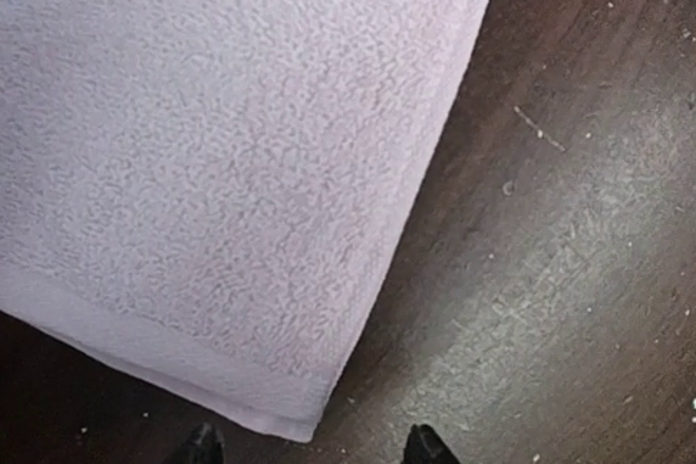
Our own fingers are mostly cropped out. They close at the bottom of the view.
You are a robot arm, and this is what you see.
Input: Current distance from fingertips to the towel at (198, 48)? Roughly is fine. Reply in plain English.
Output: About 4 inches straight-line.
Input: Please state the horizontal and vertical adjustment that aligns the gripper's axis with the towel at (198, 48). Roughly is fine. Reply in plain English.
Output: Move 1 inch to the left and 3 inches up.
